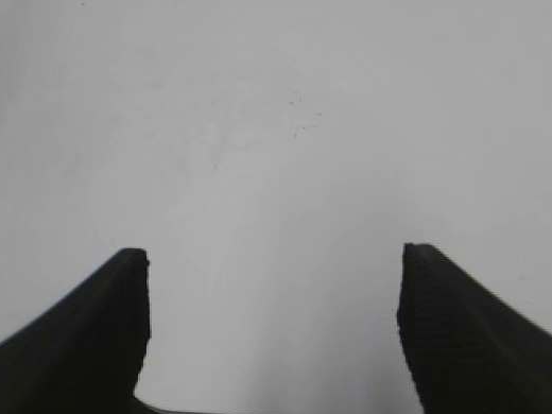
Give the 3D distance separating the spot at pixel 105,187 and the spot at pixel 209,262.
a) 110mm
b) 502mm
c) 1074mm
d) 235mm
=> a
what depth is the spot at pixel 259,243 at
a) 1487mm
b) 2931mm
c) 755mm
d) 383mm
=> d
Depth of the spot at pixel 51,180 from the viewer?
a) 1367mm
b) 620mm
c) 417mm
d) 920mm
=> c
